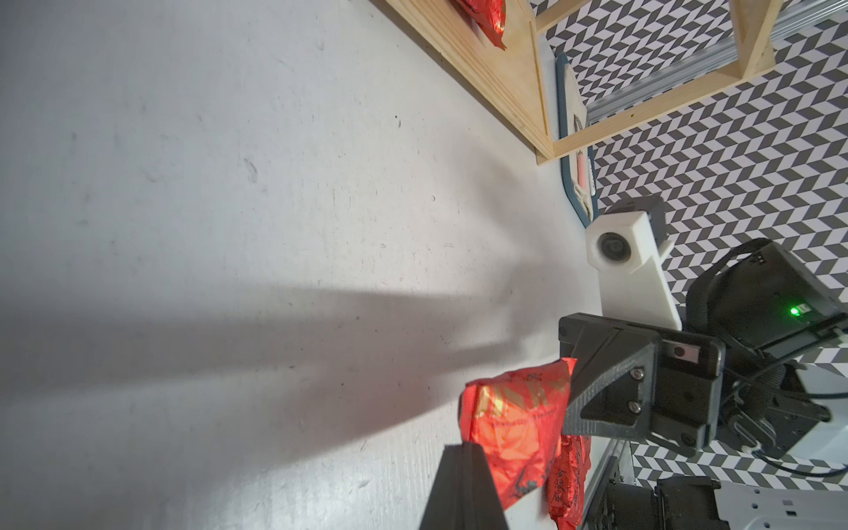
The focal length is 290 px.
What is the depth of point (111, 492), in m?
0.078
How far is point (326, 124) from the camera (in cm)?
14.3
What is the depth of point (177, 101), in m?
0.098
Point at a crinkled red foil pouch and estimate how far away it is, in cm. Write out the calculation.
Pixel: (513, 405)
Endpoints: (512, 371), (540, 485)
Size in the image = sqrt((540 - 512)^2 + (485 - 371)^2) = 117 px
True size ≈ 4.8 cm
Distance = focal length * true size / size in the image = 290 * 4.8 / 117 = 11.9 cm
